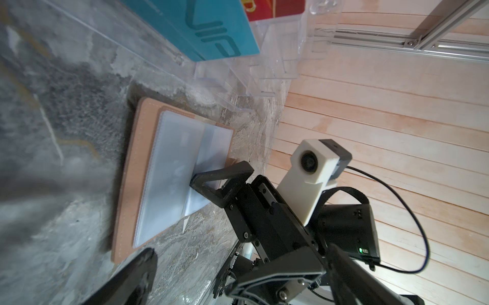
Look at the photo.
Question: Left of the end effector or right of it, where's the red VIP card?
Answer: right

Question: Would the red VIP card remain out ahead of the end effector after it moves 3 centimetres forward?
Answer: yes

